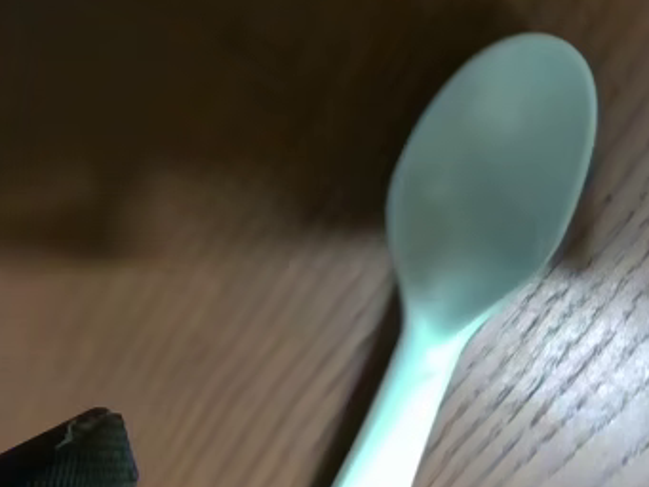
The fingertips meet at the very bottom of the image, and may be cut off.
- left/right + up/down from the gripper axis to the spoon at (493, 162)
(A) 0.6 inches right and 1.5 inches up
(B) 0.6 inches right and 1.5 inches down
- A
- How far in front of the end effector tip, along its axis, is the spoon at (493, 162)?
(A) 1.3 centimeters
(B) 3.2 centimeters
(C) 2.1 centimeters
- B
